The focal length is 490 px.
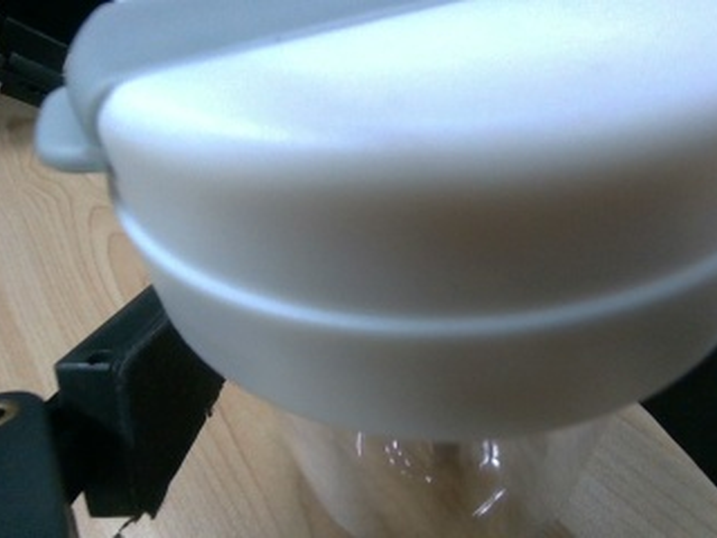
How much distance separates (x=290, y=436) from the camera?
0.469ft

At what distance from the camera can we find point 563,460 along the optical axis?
0.386 feet

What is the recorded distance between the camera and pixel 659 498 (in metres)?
0.119

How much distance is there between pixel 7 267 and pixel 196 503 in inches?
6.00

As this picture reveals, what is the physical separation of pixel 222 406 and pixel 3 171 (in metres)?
0.227

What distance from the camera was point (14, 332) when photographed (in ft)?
0.613

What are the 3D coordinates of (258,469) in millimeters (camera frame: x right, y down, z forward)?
(-28, 56, 137)

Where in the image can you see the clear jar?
(426, 480)

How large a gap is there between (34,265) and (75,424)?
18.3 centimetres

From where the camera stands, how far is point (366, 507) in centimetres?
10.8

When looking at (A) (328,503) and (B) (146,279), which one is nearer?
(A) (328,503)

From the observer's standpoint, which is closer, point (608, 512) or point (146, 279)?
point (608, 512)

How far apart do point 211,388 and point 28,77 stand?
299 mm

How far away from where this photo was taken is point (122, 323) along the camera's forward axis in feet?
0.235

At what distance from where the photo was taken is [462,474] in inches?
4.22

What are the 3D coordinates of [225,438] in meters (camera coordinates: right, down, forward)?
(-0.039, 0.050, 0.146)

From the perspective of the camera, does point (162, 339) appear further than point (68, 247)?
No

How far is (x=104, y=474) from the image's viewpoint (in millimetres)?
68
